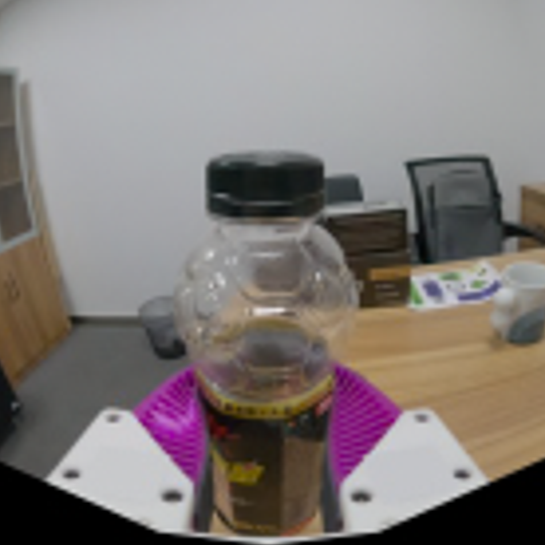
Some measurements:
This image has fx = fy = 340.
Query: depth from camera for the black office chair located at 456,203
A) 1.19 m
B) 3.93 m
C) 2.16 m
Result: A)
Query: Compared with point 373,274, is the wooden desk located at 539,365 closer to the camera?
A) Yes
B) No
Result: A)
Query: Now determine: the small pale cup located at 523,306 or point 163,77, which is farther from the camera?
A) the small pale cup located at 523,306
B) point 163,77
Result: B)
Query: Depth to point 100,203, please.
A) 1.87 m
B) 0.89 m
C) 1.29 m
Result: A)
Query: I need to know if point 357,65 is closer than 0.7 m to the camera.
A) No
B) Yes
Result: A)
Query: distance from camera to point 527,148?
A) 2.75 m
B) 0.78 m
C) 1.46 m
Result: C)
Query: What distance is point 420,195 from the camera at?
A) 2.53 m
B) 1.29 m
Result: B)
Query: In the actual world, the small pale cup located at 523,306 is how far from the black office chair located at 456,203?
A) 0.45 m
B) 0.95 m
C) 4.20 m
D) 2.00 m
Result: B)
